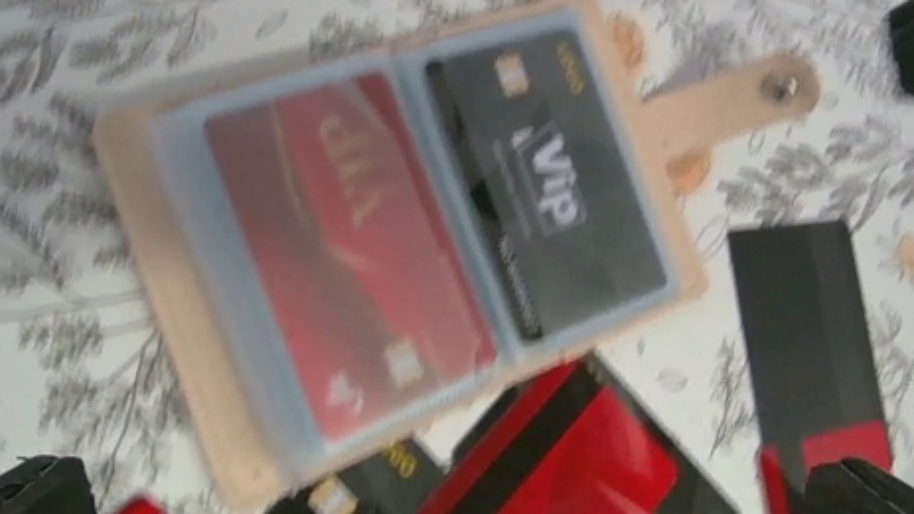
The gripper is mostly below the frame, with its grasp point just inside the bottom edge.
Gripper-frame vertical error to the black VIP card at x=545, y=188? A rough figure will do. It's 3 centimeters down.
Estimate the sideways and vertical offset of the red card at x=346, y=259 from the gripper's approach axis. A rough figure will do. Move 3 centimeters to the left and 4 centimeters down.
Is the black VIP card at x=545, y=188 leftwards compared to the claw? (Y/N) N
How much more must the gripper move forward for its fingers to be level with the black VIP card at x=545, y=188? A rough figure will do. 16 centimeters along the approach axis.
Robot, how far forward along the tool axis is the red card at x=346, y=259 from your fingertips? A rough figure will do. 12 centimeters forward.
